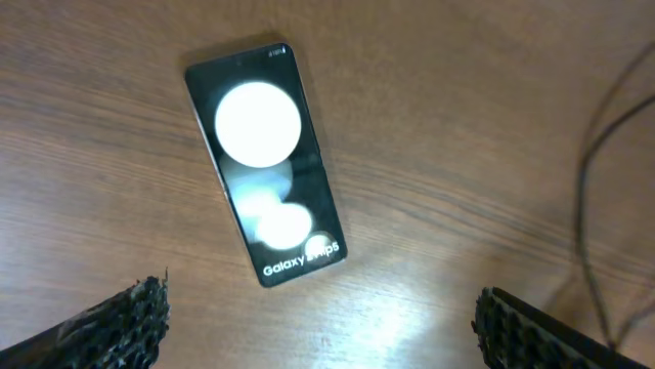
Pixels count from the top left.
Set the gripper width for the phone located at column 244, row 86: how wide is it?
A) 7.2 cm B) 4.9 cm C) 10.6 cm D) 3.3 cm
A
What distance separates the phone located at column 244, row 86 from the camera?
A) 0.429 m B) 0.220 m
B
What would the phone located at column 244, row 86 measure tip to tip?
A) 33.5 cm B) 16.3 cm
B
